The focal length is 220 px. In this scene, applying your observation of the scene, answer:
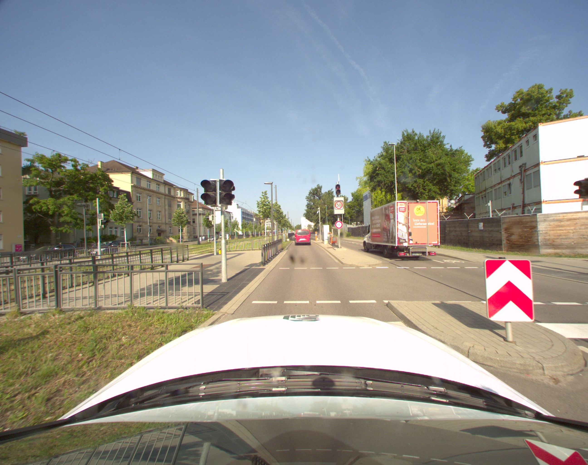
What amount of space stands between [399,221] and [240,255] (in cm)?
990

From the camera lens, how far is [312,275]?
25.1 ft

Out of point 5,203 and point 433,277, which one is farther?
point 5,203

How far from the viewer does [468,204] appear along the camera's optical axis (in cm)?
4719

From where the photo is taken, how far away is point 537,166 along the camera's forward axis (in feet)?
54.1

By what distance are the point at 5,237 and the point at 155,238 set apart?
86.3ft

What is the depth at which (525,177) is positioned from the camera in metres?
18.1

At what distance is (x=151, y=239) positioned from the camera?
55462mm

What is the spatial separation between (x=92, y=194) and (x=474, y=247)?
46.2 meters

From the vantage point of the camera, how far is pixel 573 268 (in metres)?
7.85

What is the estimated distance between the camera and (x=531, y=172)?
57.0ft

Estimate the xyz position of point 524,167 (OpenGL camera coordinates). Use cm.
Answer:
(1857, 514, -1803)

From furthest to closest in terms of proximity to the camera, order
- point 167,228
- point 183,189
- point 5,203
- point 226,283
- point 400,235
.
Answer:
point 183,189 > point 167,228 > point 5,203 > point 400,235 > point 226,283

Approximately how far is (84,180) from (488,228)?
48134 millimetres

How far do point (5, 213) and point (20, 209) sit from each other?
1.60 metres

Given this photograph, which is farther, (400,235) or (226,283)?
(400,235)

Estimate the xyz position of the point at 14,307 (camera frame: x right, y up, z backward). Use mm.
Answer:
(-5701, -1504, -4425)

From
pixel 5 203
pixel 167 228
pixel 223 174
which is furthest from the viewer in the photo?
pixel 167 228

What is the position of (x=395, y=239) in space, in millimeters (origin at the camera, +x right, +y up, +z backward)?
(4868, -432, -11025)

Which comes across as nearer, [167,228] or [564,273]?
[564,273]

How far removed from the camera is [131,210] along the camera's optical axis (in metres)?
21.9

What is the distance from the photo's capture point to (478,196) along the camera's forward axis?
30.7 m

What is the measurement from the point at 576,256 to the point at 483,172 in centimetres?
2353
